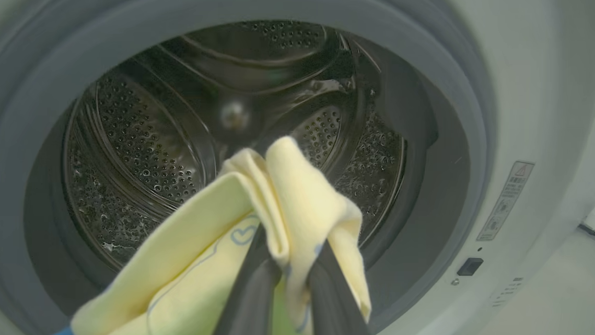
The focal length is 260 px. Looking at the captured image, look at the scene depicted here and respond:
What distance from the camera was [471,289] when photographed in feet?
0.775

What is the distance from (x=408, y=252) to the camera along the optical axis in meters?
0.233

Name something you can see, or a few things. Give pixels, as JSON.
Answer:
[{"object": "steel drum", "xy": [149, 144]}, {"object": "pale yellow garment", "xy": [175, 280]}, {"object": "grey gasket", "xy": [13, 154]}]

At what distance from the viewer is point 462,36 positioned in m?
0.119

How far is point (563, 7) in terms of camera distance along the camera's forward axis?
0.119m

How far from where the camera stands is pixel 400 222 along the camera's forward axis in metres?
0.248

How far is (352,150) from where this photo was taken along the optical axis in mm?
436

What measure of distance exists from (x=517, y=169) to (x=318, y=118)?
0.271 metres

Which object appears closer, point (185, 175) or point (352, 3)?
point (352, 3)

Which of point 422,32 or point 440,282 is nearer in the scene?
point 422,32

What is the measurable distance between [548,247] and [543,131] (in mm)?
113

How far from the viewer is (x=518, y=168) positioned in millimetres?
181

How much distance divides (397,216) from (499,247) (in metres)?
0.083

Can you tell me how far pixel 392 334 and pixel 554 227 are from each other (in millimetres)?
163

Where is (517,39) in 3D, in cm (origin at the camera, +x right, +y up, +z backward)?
(11.0, 6.4, -12.6)

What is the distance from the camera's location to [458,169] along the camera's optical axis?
0.178 m

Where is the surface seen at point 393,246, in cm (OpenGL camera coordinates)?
(9.1, -7.5, -25.0)

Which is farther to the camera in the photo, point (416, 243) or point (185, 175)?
point (185, 175)
